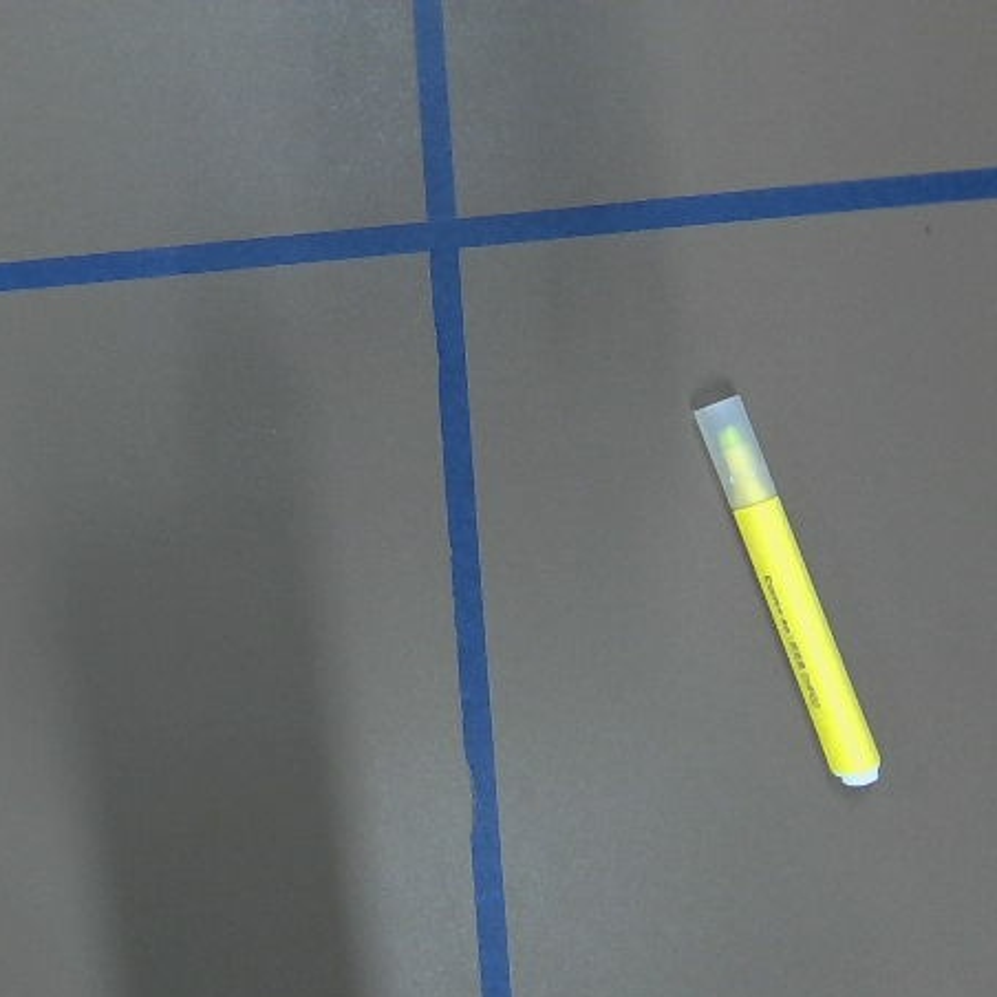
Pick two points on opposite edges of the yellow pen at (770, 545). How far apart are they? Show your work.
Actual span ~ 13.4 cm
Edge pixels: (715, 402), (863, 784)
Span in the image = sqrt((863 - 715)**2 + (784 - 402)**2) = 410 px
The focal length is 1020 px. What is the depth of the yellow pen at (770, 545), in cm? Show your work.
Distance = focal length * actual span / span in the image = 1020 * 13.4 / 410 = 33.3 cm
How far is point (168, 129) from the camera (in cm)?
35.6
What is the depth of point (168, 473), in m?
0.36
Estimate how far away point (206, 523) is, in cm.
35.9
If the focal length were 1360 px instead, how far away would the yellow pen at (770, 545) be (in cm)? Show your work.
Distance = focal length * actual span / span in the image = 1360 * 13.4 / 410 = 44.4 cm
